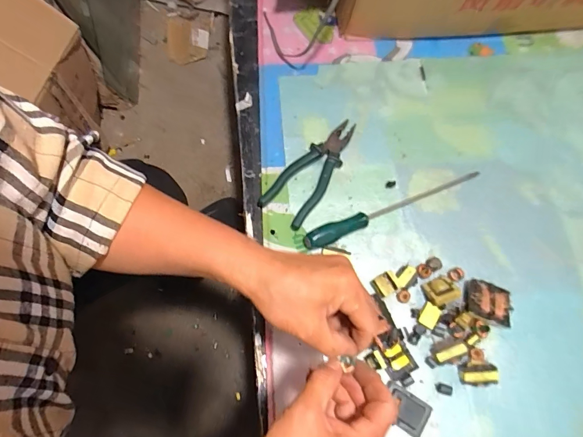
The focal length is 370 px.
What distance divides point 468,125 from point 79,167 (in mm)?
590

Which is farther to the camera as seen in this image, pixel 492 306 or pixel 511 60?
pixel 511 60

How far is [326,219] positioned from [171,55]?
739 millimetres

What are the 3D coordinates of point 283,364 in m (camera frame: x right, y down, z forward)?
(-0.011, 0.191, 0.493)

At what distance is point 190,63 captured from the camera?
1006 mm

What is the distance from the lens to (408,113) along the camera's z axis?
2.097 ft

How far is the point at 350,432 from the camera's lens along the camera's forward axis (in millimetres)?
281

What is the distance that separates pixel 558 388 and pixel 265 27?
70.2 cm

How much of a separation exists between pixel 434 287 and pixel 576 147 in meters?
0.342

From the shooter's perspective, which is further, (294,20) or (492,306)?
(294,20)

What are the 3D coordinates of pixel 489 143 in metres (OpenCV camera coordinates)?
(0.314, -0.120, 0.631)

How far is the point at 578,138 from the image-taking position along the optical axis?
2.083 ft

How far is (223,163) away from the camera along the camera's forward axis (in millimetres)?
902

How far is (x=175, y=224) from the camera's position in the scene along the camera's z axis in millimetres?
317

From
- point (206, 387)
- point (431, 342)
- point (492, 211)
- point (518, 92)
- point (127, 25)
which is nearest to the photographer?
point (431, 342)

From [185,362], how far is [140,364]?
3.66 inches

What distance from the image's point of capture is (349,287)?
0.979 feet

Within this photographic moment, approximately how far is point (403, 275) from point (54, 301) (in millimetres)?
421

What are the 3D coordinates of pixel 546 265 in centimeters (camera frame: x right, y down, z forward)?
(34.7, 6.5, 54.9)

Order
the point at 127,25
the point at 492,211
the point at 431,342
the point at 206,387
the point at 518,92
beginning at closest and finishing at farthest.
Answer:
the point at 431,342, the point at 492,211, the point at 518,92, the point at 206,387, the point at 127,25

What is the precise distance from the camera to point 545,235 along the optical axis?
1.864 ft

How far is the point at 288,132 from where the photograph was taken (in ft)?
2.025

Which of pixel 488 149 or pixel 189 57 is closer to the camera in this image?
pixel 488 149
